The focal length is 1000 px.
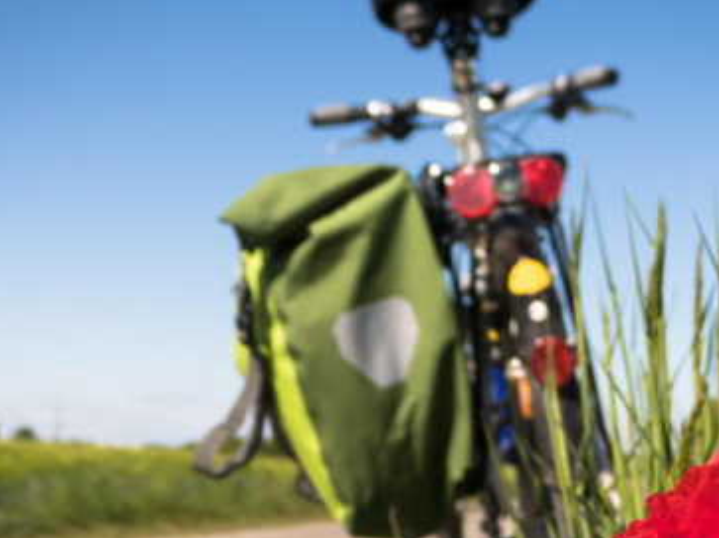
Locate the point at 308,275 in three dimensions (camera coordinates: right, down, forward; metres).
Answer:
(-0.11, 0.02, 2.20)

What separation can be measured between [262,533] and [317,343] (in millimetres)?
8094

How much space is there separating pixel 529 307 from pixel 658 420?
133cm

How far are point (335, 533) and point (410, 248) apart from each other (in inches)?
313

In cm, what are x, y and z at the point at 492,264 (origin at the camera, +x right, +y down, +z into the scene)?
(32, -1, 240)

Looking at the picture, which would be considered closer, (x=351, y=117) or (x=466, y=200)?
(x=466, y=200)

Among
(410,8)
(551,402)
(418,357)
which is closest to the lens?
(551,402)

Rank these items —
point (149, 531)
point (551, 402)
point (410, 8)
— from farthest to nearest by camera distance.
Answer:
point (149, 531) > point (410, 8) > point (551, 402)

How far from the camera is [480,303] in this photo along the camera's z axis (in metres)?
2.46

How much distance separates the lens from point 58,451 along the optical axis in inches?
464

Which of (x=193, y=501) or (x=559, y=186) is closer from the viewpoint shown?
(x=559, y=186)

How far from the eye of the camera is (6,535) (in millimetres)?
7854

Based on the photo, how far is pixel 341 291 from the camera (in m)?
2.18

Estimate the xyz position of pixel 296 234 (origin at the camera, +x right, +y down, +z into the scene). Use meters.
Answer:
(-0.14, -0.08, 2.22)

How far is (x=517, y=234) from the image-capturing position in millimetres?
2381

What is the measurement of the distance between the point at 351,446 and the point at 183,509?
8.61 m

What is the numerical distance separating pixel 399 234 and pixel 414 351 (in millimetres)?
286

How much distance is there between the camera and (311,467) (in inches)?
88.7

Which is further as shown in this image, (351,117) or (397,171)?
(351,117)

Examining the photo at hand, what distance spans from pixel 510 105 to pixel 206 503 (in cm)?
856

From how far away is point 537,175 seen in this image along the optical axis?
2423mm

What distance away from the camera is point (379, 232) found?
2.26 m

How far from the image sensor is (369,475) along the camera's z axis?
2154 millimetres
